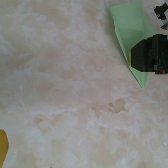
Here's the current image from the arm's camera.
Horizontally, the paper plane at (x=129, y=21) is offset from the gripper to the right.
The forward offset of the paper plane at (x=129, y=21) from the gripper's fingertips along the tool axis is 355 mm.
